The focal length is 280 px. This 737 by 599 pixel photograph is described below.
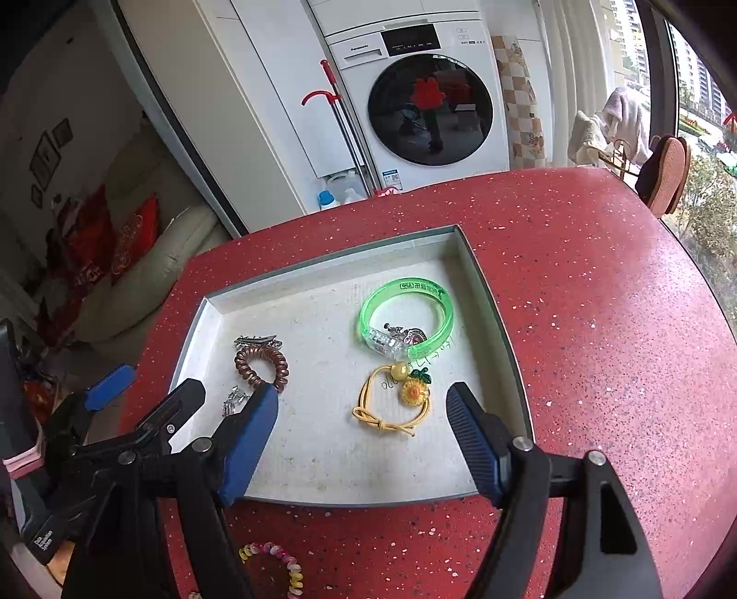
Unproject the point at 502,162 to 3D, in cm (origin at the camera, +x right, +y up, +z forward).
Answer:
(63.1, 67.6, 101.5)

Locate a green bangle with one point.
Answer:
[408, 318]

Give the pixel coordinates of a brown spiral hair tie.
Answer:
(261, 364)

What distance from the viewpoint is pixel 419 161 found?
41.36 inches

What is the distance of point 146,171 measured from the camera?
40.67 inches

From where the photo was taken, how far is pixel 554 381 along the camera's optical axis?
16.2cm

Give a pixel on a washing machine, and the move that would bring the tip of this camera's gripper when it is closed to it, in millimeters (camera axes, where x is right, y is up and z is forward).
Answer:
[429,102], offset (257, 844, 702)

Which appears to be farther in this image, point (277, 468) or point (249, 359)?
point (249, 359)

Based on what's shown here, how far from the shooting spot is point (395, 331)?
0.212 m

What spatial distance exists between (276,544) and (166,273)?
0.885m

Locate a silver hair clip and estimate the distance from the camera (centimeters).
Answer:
(256, 341), 26.1 centimeters

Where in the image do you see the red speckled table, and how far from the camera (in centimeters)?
(599, 323), 16.9 centimeters

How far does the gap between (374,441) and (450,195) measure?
0.304 meters

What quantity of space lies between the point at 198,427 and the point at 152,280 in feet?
2.645

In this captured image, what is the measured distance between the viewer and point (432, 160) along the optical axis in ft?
3.407

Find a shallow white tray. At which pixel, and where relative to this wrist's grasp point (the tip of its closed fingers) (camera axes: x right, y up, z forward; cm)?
(488,295), offset (8.8, 5.0, 5.4)

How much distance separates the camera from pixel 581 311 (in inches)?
7.15

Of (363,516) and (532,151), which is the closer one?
(363,516)

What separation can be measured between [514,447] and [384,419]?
0.411 ft

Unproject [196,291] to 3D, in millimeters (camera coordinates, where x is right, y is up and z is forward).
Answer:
(-261, 36, 397)

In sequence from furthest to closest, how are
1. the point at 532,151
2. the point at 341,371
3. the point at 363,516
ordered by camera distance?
1. the point at 532,151
2. the point at 341,371
3. the point at 363,516

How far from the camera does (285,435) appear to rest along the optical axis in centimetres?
20.1

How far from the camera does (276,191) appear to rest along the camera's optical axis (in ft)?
2.987
